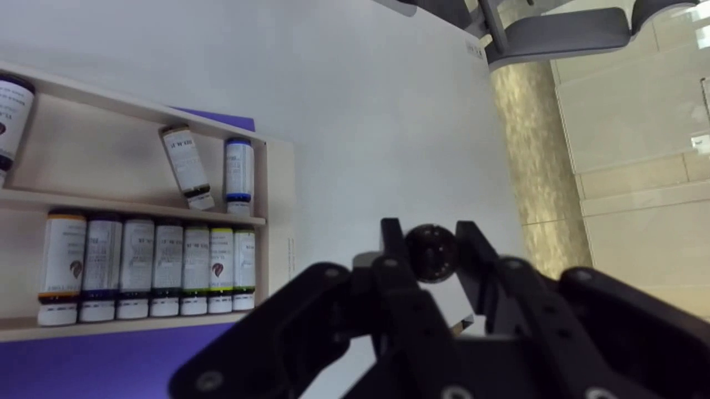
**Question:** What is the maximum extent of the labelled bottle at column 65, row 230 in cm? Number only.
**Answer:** 7.9

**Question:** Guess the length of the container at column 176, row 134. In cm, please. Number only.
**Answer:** 7.7

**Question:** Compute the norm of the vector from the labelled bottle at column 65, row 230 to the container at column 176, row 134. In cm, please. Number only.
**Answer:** 11.6

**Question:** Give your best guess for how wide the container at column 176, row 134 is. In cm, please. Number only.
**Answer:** 2.5

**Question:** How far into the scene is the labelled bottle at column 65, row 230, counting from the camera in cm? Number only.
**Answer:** 28.6

